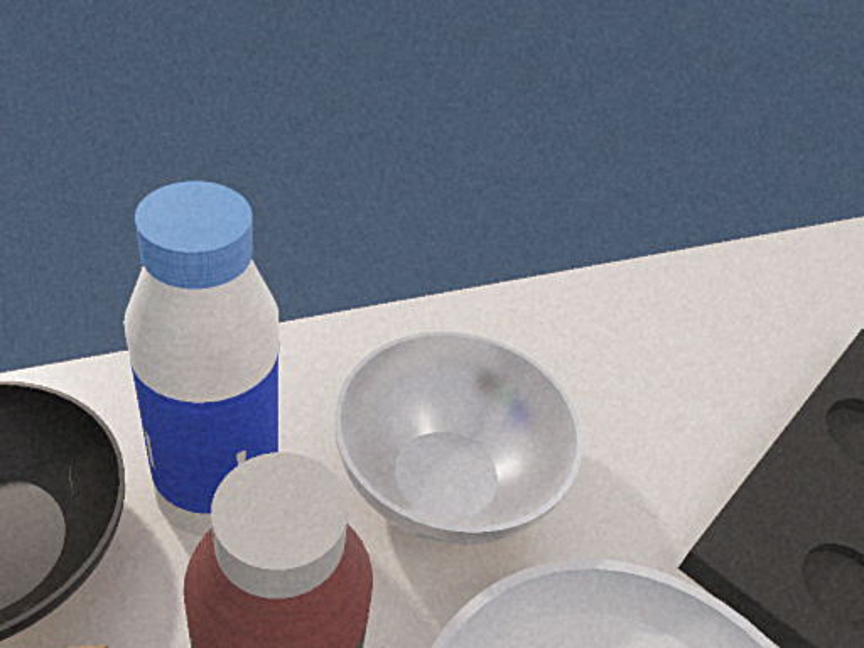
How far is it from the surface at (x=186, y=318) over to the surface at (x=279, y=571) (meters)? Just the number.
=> 0.08
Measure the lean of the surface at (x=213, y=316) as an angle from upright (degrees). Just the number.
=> 20
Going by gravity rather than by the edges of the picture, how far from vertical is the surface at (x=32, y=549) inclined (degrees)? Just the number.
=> 90
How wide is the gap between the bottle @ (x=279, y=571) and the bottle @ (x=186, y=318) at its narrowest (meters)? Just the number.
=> 0.04
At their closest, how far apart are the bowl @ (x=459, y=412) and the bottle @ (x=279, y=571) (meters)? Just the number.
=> 0.03
